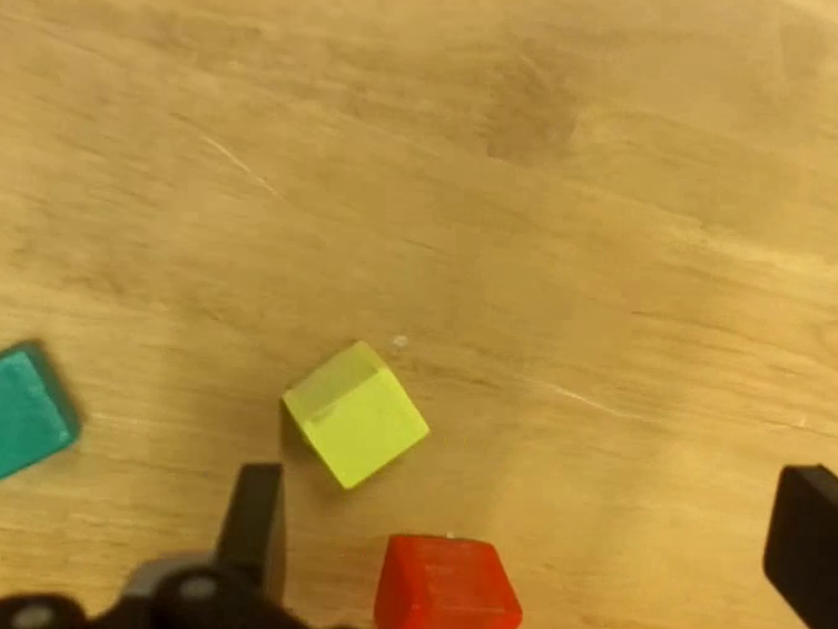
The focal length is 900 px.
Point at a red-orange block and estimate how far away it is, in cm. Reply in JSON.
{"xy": [449, 614], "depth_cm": 27.9}
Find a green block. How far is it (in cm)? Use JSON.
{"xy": [1, 414], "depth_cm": 25.8}
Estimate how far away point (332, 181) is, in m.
0.288
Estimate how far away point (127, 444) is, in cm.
29.2
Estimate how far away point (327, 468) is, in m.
0.288
